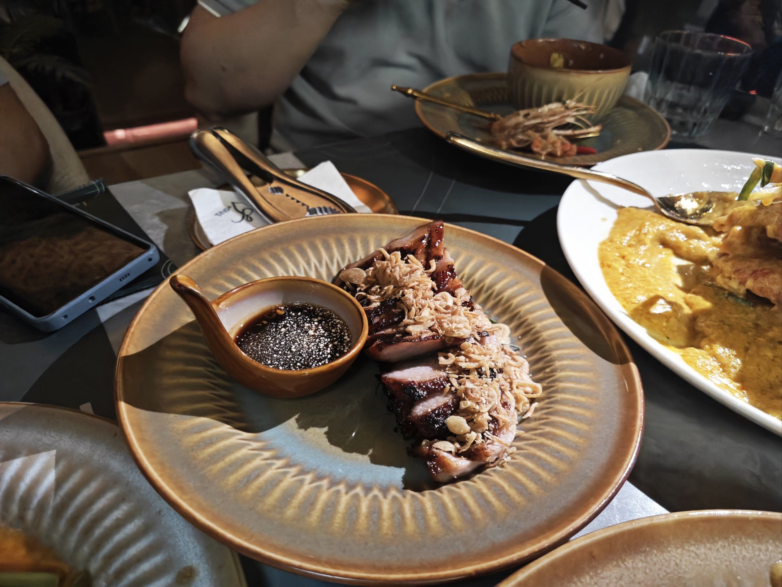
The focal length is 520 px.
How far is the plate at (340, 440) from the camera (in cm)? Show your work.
Edges: (114, 397), (642, 397)
Real span across the view ~ 26.9 cm
Span in pixels = 642 - 114 = 528 px
Distance from the camera = focal length * real span / span in pixels = 520 * 26.9 / 528 = 26.5 cm
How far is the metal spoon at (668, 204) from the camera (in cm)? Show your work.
Edges: (450, 142), (716, 204)
Real span across the view ~ 20.8 cm
Span in pixels = sqrt((716 - 450)**2 + (204 - 142)**2) = 273 px
Distance from the camera = focal length * real span / span in pixels = 520 * 20.8 / 273 = 39.6 cm
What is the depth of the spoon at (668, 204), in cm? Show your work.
Edges: (448, 141), (715, 204)
Real span across the view ~ 20.9 cm
Span in pixels = sqrt((715 - 448)**2 + (204 - 141)**2) = 274 px
Distance from the camera = focal length * real span / span in pixels = 520 * 20.9 / 274 = 39.7 cm
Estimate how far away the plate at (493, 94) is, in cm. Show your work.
Edges: (415, 100), (666, 146)
Real span across the view ~ 26.1 cm
Span in pixels = sqrt((666 - 415)**2 + (146 - 100)**2) = 255 px
Distance from the camera = focal length * real span / span in pixels = 520 * 26.1 / 255 = 53.2 cm
